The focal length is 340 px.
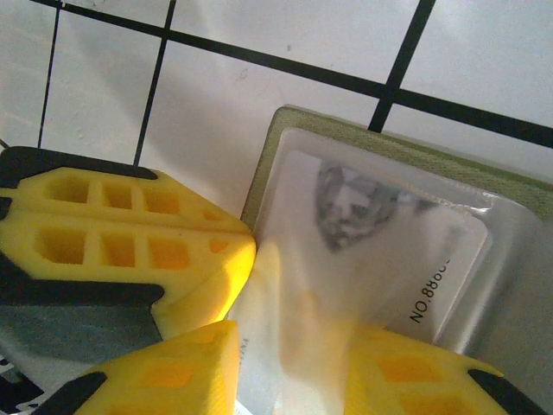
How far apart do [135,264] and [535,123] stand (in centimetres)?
9.5

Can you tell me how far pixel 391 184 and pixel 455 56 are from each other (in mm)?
34

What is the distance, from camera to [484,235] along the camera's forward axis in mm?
72

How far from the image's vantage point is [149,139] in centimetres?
14.8

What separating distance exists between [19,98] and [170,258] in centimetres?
21.3

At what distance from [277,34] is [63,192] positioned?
0.079 m

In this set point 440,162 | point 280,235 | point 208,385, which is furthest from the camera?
point 280,235

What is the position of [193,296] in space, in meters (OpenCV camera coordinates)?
(-0.020, 0.020, 0.081)

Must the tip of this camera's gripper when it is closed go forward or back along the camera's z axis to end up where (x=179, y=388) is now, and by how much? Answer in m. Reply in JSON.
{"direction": "back", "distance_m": 0.034}

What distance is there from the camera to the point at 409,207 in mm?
81

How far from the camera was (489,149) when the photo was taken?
0.256 feet

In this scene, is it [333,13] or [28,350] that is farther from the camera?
[333,13]

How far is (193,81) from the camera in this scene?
0.431 feet

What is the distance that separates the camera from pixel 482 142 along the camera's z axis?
0.258ft

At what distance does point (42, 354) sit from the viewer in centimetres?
7.2

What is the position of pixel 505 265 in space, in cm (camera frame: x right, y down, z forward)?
(4.8, 1.1, 7.0)

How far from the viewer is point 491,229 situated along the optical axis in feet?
0.235

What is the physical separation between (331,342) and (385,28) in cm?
8.4

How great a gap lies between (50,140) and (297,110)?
0.171 meters

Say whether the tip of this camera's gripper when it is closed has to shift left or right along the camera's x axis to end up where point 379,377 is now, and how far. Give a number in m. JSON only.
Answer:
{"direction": "right", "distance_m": 0.017}

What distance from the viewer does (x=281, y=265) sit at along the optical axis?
0.103 meters

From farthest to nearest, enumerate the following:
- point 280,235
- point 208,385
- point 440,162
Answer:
1. point 280,235
2. point 440,162
3. point 208,385

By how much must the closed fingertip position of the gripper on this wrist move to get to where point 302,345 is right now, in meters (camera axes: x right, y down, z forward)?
(0.006, 0.004, 0.005)

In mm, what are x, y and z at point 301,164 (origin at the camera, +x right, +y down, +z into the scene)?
(8, -14, 101)

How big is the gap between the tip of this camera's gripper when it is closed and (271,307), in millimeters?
13
